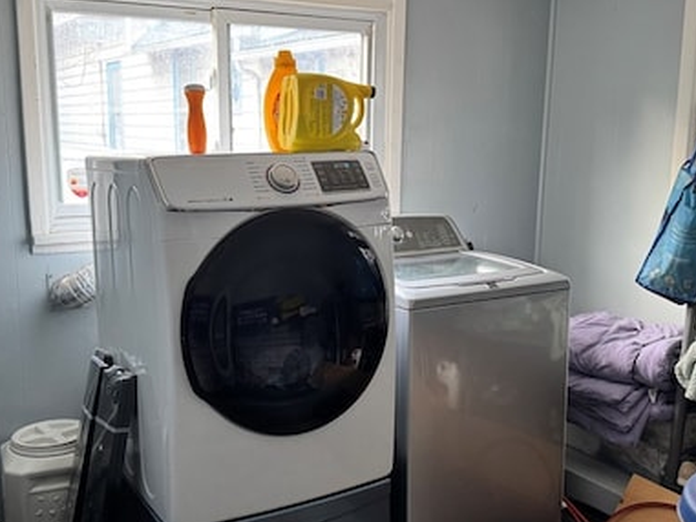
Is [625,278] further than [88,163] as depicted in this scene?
Yes

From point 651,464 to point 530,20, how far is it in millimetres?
1788

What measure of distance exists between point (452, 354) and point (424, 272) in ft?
1.21

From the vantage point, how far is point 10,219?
2434 mm

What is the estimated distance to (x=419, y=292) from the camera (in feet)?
7.57

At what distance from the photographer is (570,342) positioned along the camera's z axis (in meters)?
2.97

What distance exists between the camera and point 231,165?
198cm

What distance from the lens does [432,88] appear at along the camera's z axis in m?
3.19

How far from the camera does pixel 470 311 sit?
92.9 inches

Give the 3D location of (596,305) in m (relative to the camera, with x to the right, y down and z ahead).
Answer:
(1.02, 0.18, 3.39)

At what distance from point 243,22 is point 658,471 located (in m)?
2.05

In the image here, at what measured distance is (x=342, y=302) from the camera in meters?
2.15

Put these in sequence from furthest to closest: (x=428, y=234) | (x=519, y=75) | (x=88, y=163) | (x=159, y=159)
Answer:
1. (x=519, y=75)
2. (x=428, y=234)
3. (x=88, y=163)
4. (x=159, y=159)

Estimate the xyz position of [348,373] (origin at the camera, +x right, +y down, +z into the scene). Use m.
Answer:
(0.00, 0.30, 2.19)

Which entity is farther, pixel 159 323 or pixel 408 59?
pixel 408 59

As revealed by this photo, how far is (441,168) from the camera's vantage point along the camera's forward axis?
327 centimetres

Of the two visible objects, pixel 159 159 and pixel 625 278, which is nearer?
pixel 159 159

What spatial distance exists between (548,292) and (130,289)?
1240 mm

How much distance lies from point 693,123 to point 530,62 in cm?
74

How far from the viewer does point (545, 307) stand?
2519 millimetres

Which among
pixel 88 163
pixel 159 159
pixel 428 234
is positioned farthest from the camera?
pixel 428 234

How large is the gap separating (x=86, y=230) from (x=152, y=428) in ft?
2.65

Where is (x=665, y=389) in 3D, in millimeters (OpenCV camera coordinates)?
(1020, 415, 2661)
